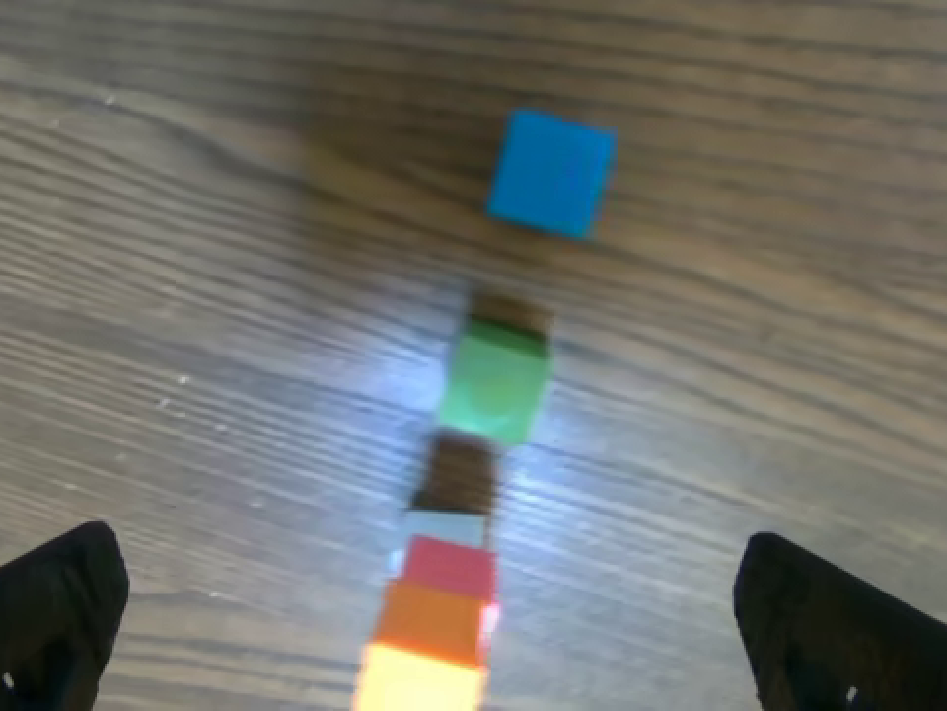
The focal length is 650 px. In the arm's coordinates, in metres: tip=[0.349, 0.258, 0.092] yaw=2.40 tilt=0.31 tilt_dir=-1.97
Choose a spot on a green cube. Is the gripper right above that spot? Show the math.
Green cube: pixel (500, 364)
Spot straight below the gripper: (461, 416)
Gap right in the image ≈ 0.009 m
Gap up in the image ≈ 0.015 m
Image right, in the arm's axes = (cos(yaw), sin(yaw)) = (cos(2.40), sin(2.40)) = (-0.737, 0.675)
Image up, in the arm's axes = (-sin(yaw), cos(yaw)) = (-0.675, -0.737)
Move = gap right × image right + gap up × image up = 0.009 × (-0.737, 0.675) + 0.015 × (-0.675, -0.737) = (-0.017, -0.005) m
Target = tip + move = (0.349, 0.258) + (-0.017, -0.005) = (0.332, 0.253) m
Distance to move = √((-0.017)² + (-0.005)²) = 0.018 m
Lined up (within 0.02 m)? 0.018 < 0.02, so yes
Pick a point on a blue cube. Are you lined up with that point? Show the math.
Blue cube: pixel (557, 151)
Spot straight below the gripper: (461, 416)
Gap right in the image ≈ 0.021 m
Gap up in the image ≈ 0.070 m
Image right, in the arm's axes = (cos(yaw), sin(yaw)) = (cos(2.40), sin(2.40)) = (-0.737, 0.675)
Image up, in the arm's axes = (-sin(yaw), cos(yaw)) = (-0.675, -0.737)
Move = gap right × image right + gap up × image up = 0.021 × (-0.737, 0.675) + 0.070 × (-0.675, -0.737) = (-0.063, -0.037) m
Target = tip + move = (0.349, 0.258) + (-0.063, -0.037) = (0.286, 0.221) m
Distance to move = √((-0.063)² + (-0.037)²) = 0.073 m
Lined up (within 0.02 m)? 0.073 ≥ 0.02, so no
